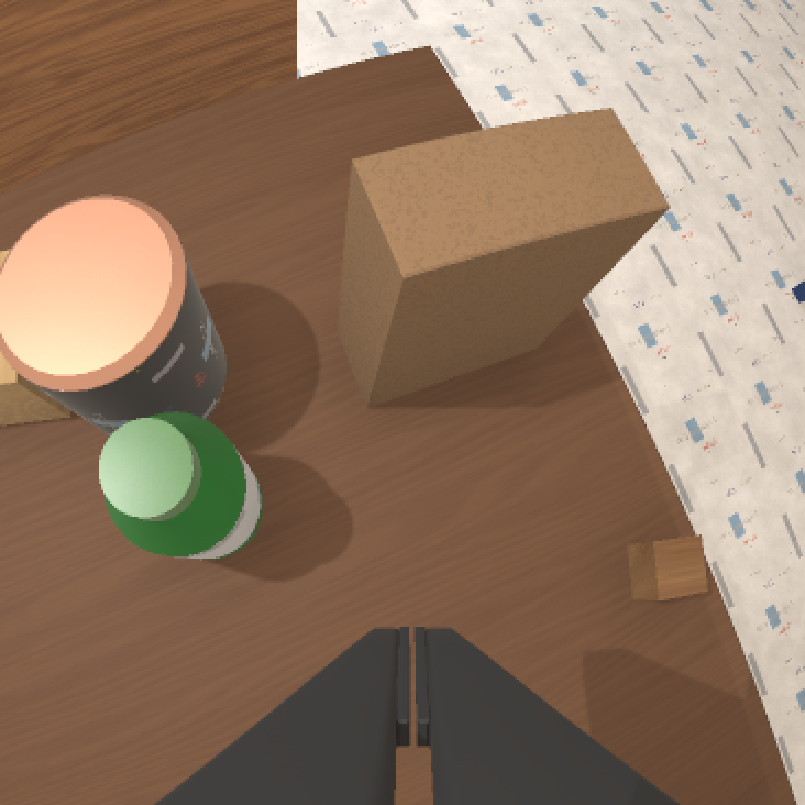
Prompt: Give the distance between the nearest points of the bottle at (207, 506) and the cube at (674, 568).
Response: 182 mm

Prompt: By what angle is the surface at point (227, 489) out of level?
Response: 62°

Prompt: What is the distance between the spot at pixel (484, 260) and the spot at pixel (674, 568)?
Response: 188 mm

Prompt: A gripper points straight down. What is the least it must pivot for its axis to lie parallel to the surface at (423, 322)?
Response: 0°

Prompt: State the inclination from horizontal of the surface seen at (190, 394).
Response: 90°

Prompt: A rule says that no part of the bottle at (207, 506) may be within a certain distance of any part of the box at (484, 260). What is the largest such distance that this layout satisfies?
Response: 62 mm

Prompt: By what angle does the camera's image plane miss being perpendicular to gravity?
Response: 16°

